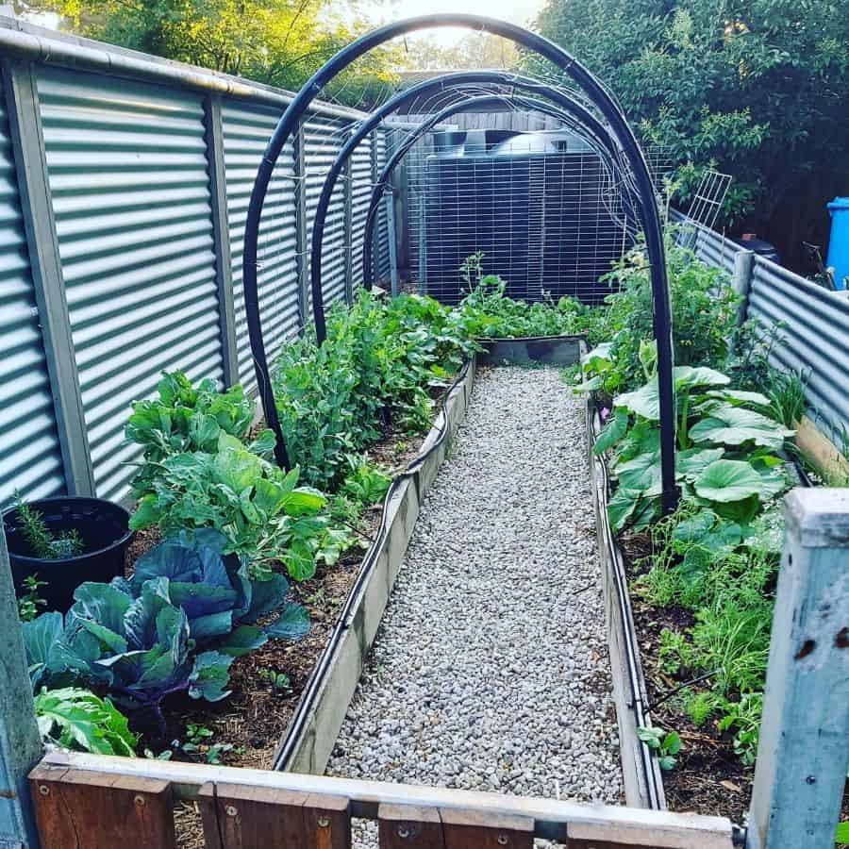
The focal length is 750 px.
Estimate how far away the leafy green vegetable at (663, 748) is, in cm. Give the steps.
Edge pixels: (641, 727), (672, 769)
True span ≈ 14.3 cm
Span in pixels = √((672 − 641)² + (769 − 727)²) = 52 px
Distance from the camera = focal length × true span / span in pixels = 750 × 14.3 / 52 = 206.2 cm
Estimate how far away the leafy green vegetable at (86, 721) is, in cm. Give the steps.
Edge pixels: (38, 727), (135, 736)
True span ≈ 21.7 cm
Span in pixels = √((135 − 38)² + (736 − 727)²) = 97 px
Distance from the camera = focal length × true span / span in pixels = 750 × 21.7 / 97 = 167.8 cm
